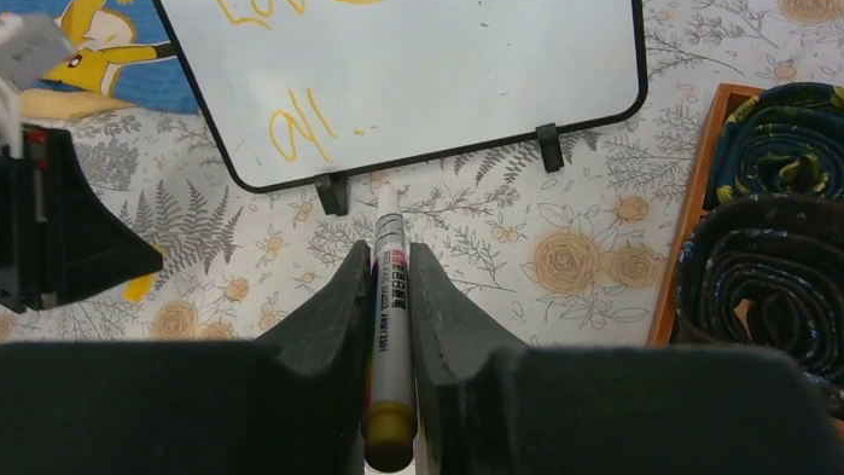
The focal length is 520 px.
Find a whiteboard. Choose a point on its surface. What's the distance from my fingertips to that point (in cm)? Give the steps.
Where the fingertips would meet: pixel (393, 255), depth ≈ 14.9 cm
Whiteboard: pixel (400, 27), depth ≈ 33.1 cm
Ahead = object depth - fingertip depth = 33.1 - 14.9 = 18.2 cm
Right of the fingertips ≈ 0.3 cm
Down from the fingertips ≈ -12.2 cm
Distance = √(ahead² + right² + down²) = √(18.2² + 0.3² + (-12.2)²) = 21.9 cm
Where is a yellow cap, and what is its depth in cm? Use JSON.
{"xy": [389, 423], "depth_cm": 8.4}
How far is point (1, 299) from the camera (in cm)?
28.3
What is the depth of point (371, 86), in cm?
35.2
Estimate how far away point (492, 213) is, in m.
0.367
